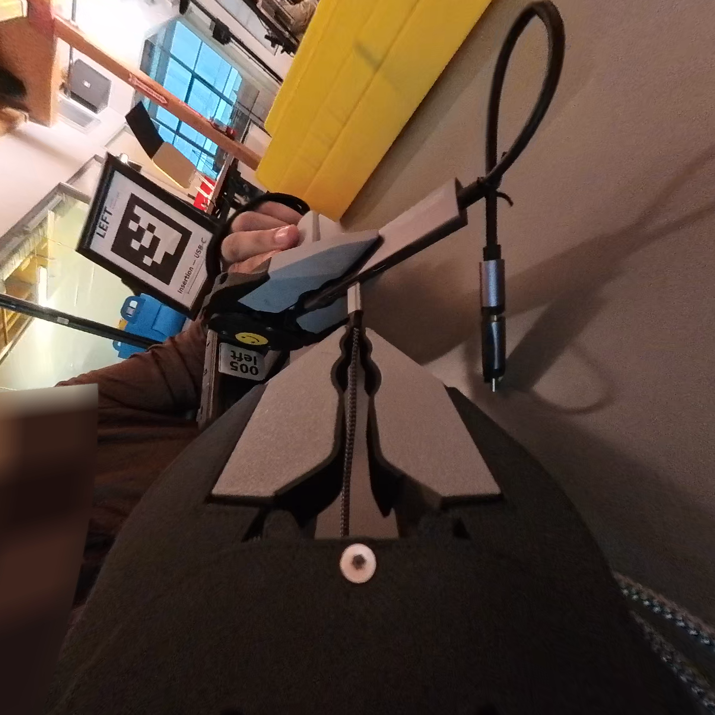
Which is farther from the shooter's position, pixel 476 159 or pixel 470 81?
pixel 470 81

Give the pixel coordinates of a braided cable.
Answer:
[350,405]

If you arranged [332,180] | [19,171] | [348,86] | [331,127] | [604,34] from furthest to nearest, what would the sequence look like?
[19,171] > [332,180] > [331,127] > [348,86] > [604,34]

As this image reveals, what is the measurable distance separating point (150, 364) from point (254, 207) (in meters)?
0.32

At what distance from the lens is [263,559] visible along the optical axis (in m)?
0.05

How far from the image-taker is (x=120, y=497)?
0.35 metres

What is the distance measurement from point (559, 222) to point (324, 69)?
0.798ft

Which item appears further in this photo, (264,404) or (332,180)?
(332,180)

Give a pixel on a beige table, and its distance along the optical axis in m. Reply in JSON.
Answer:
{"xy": [599, 367], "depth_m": 0.112}

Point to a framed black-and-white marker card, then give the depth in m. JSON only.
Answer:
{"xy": [148, 235], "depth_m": 0.715}

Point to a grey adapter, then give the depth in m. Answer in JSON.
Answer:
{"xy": [493, 309], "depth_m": 0.126}

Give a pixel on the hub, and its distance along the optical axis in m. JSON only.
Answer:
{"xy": [420, 223], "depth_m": 0.131}

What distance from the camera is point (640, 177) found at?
0.12 meters

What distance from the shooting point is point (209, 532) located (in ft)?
0.19

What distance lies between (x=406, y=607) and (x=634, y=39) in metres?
0.25

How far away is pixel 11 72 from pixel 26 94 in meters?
0.21

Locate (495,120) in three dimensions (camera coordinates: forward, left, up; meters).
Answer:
(0.113, -0.052, 0.089)

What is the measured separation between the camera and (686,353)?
9.5 cm

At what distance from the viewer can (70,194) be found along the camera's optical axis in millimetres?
3854

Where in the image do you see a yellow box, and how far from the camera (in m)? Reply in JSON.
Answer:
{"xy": [347, 98], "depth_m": 0.271}

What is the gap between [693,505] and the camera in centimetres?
8.4

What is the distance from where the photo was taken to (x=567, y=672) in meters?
0.04

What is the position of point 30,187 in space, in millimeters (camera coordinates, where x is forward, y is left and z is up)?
(3541, 3862, 2011)
